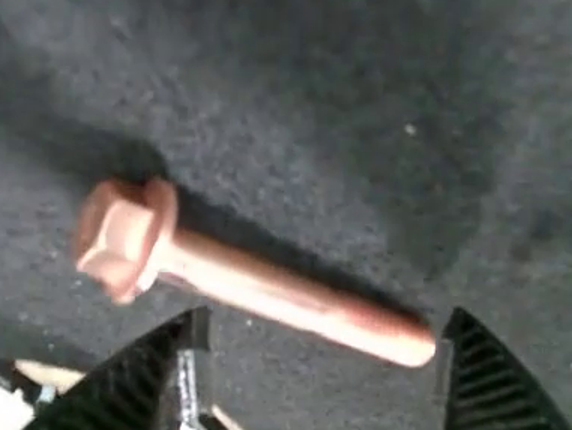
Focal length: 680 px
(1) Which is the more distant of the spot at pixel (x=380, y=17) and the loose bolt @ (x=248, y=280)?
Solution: The loose bolt @ (x=248, y=280).
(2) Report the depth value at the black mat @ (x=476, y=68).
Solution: 92 mm.
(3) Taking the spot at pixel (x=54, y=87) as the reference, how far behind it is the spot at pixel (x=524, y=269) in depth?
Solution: 25 mm.
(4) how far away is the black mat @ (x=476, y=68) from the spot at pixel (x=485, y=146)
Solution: 16 mm.
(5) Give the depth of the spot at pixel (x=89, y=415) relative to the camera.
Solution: 101 mm.
